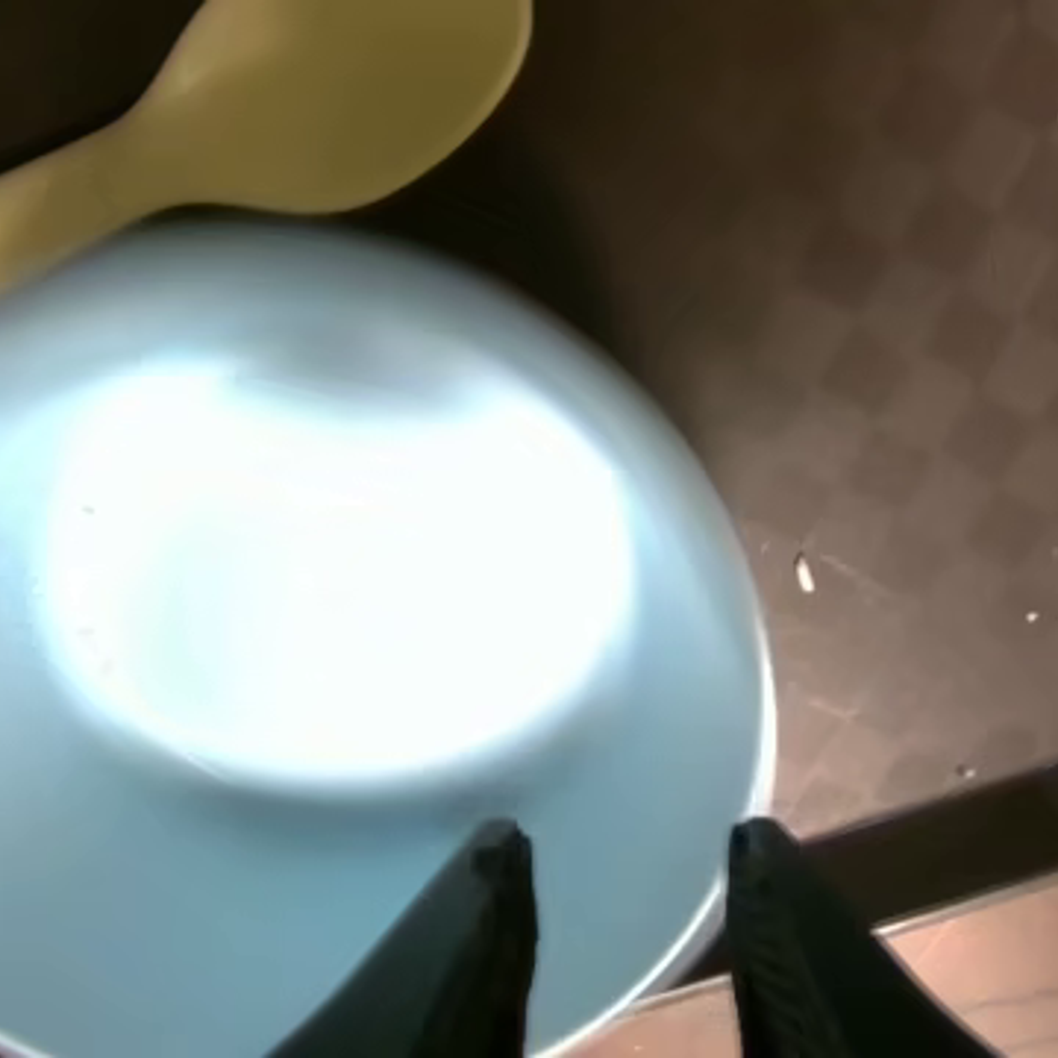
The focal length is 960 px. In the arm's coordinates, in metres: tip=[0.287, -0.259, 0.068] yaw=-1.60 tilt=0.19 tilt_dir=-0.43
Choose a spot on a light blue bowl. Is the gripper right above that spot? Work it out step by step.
Light blue bowl: at (254, 592)
Going straight down, the gripper lands at: (585, 644)
Offset right in the picture ≈ -0.051 m
Offset up in the picture ≈ 0.009 m
Picture right, in the arm's axes = (cos(yaw), sin(yaw)) = (cos(-1.60), sin(-1.60)) = (-0.029, -1.000)
Picture up, in the arm's axes = (-sin(yaw), cos(yaw)) = (1.000, -0.029)
Move = offset right · picture right + offset up · picture up = -0.051 · (-0.029, -1.000) + 0.009 · (1.000, -0.029) = (0.010, 0.051) m
New position = tip + move = (0.287, -0.259) + (0.010, 0.051) = (0.297, -0.208) m
Length of the move = √(0.010² + 0.051²) = 0.052 m
Lined up (within 0.02 m)? 0.052 ≥ 0.02, so no
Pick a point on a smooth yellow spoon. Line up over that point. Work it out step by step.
Smooth yellow spoon: at (312, 98)
Going straight down, the gripper lands at: (585, 644)
Offset right in the picture ≈ -0.037 m
Offset up in the picture ≈ 0.079 m
Picture right, in the arm's axes = (cos(yaw), sin(yaw)) = (cos(-1.60), sin(-1.60)) = (-0.029, -1.000)
Picture up, in the arm's axes = (-sin(yaw), cos(yaw)) = (1.000, -0.029)
Move = offset right · picture right + offset up · picture up = -0.037 · (-0.029, -1.000) + 0.079 · (1.000, -0.029) = (0.080, 0.035) m
New position = tip + move = (0.287, -0.259) + (0.080, 0.035) = (0.367, -0.224) m
Length of the move = √(0.080² + 0.035²) = 0.087 m
Lined up already (within 0.02 m)? 0.087 ≥ 0.02, so no
